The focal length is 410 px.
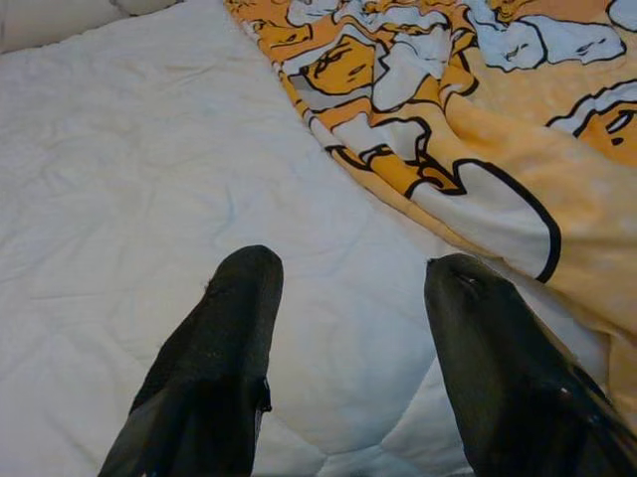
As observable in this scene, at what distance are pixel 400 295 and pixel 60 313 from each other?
0.928 ft

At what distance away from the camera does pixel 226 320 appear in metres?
0.070

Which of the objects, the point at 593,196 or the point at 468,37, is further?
the point at 468,37

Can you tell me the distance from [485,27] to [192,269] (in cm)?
48.8

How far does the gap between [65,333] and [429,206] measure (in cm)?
30.9

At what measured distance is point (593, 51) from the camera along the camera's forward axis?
46.4 cm

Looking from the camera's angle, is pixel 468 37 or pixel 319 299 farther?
pixel 468 37

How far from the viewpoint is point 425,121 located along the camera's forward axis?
36.2 cm

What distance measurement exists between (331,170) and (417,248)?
13.0 centimetres

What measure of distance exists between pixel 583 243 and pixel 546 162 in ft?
0.201

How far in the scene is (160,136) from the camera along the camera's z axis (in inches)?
21.02

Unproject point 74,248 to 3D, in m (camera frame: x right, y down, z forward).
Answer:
(-0.246, 0.009, 0.398)

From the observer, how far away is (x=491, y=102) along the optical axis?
0.397 m

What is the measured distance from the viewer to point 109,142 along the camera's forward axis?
0.550m

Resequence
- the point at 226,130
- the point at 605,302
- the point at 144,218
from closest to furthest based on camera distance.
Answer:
the point at 605,302 → the point at 144,218 → the point at 226,130

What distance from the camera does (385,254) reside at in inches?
12.79

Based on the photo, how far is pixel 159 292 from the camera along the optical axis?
33.9 centimetres

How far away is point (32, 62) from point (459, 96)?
0.957m

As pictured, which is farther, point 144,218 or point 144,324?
point 144,218

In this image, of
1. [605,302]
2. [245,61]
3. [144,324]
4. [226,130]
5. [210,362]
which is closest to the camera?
[210,362]

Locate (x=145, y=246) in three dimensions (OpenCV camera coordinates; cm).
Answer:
(-16.7, 0.6, 38.2)

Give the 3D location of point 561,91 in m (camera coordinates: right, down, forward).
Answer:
(0.243, -0.152, 0.415)

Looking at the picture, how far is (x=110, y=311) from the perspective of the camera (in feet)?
1.098
